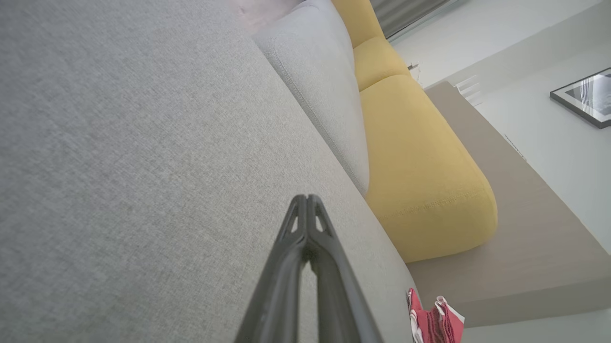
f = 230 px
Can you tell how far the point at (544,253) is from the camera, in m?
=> roughly 0.685 m
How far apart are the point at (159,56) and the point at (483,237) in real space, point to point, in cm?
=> roughly 94.5 cm
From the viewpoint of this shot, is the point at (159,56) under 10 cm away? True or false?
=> false
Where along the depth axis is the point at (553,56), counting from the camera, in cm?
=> roughly 149.4 cm
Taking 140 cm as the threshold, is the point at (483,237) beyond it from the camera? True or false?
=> false
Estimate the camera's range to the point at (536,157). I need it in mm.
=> roughly 1178 mm
